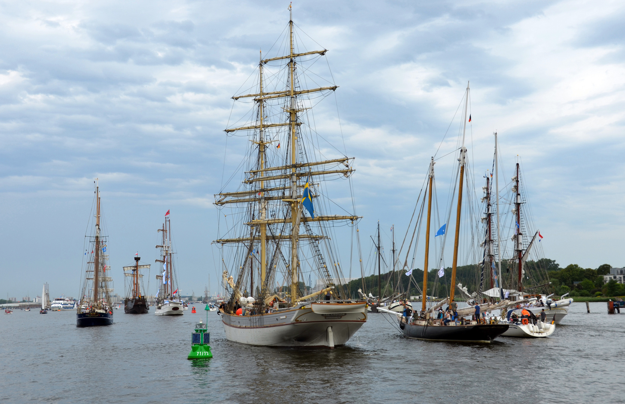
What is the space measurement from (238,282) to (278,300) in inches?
322

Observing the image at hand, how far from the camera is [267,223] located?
53.8 metres

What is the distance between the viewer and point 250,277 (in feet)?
198

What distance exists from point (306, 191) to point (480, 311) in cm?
1872

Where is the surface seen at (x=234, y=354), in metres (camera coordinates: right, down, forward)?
(-5.88, 11.46, 38.81)

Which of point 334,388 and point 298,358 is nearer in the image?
point 334,388

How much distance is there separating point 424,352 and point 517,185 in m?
44.9

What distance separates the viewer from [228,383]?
26.8 meters

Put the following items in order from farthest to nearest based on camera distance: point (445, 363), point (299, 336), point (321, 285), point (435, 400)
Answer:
point (321, 285)
point (299, 336)
point (445, 363)
point (435, 400)

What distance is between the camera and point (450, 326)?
41.5 meters

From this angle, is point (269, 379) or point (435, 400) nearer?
point (435, 400)

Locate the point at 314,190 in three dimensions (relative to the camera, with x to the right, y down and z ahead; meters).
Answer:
(0.24, -1.12, 50.69)

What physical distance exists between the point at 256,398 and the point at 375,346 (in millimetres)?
22116

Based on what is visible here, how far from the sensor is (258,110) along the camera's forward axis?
66000mm

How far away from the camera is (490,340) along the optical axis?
137 ft

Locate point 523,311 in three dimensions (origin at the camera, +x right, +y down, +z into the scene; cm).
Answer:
(2041, 1058, 4994)

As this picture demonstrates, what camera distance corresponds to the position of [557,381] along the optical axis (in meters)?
26.7

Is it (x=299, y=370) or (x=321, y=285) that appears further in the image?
(x=321, y=285)

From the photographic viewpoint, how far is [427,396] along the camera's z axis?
76.6ft

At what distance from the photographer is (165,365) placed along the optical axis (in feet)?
113

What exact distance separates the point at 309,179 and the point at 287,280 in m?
11.4

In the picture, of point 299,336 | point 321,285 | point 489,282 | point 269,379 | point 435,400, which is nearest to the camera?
point 435,400

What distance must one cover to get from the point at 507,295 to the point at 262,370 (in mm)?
40120
